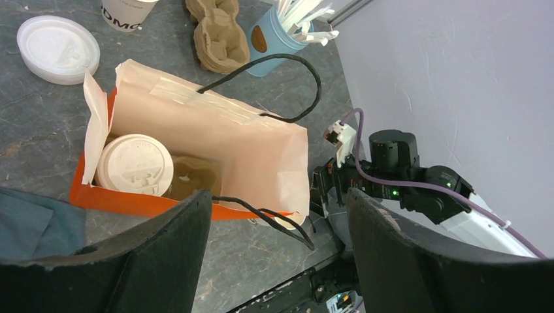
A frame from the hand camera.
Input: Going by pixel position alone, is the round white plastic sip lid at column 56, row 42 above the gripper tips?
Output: yes
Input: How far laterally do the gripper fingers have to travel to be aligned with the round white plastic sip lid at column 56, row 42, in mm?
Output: 316 millimeters left
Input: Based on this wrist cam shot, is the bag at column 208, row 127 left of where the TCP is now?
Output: yes
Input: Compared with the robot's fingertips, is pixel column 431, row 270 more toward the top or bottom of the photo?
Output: bottom
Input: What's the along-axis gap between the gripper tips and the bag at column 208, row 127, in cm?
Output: 18.8 centimeters
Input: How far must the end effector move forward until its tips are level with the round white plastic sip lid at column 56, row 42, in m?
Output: 0.301 meters
